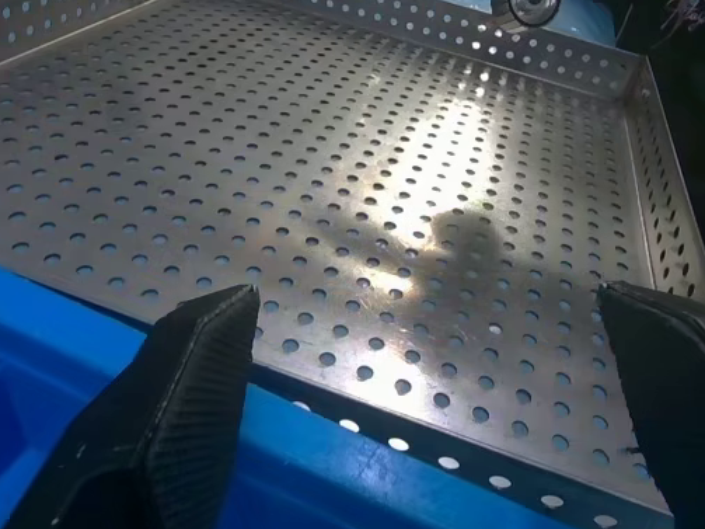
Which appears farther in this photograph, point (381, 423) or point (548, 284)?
point (548, 284)

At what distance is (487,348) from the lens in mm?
218

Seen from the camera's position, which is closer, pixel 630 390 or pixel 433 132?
pixel 630 390

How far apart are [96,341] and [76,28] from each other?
33.3cm

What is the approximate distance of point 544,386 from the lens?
20.7cm

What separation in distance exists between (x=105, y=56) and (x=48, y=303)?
0.913 ft

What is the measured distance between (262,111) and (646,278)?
9.37 inches

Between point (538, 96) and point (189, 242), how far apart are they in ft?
1.019

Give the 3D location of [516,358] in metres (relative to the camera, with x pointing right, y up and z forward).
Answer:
(0.065, -0.037, 0.216)

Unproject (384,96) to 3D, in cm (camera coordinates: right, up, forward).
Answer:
(2.3, 11.8, 38.3)

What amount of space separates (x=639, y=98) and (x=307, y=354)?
357 mm

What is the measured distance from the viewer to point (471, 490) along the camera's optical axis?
0.114 meters

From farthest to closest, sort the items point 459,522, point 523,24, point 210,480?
point 523,24 → point 459,522 → point 210,480

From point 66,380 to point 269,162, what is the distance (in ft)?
0.605

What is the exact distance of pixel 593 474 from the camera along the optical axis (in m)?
0.183

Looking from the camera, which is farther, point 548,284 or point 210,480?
point 548,284

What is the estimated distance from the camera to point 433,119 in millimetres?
368

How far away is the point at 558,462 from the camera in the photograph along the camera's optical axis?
18.4 centimetres

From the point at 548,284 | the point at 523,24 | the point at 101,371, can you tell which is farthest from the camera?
the point at 523,24

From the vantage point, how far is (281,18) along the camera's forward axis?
464mm

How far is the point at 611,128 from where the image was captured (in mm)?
402

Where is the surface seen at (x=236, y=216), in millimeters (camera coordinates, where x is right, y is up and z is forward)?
(-54, 22, 261)

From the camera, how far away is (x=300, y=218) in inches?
10.50
